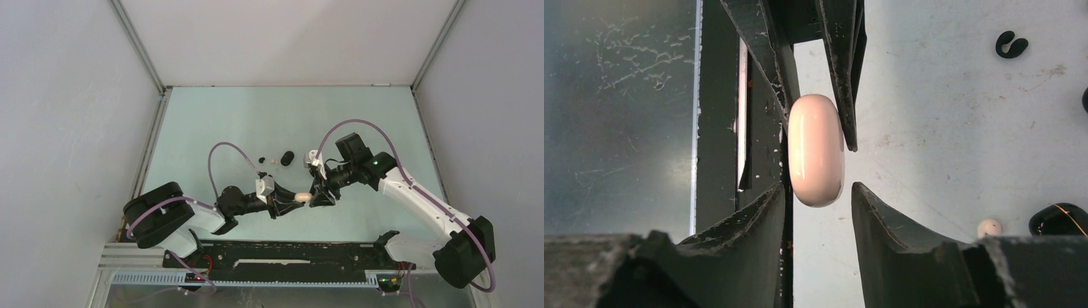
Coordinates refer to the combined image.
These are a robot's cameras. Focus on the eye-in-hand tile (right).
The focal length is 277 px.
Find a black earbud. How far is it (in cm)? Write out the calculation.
Position in the image: (1011, 44)
Endpoints: (997, 39), (1020, 52)
Apparent size = sqrt((1020 - 997)^2 + (52 - 39)^2) = 26 px
Actual size ≈ 2.5 cm
Depth = focal length * actual size / apparent size = 277 * 2.5 / 26 = 26.6 cm
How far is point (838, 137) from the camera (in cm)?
12.6
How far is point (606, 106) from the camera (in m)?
0.41
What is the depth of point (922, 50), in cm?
29.4
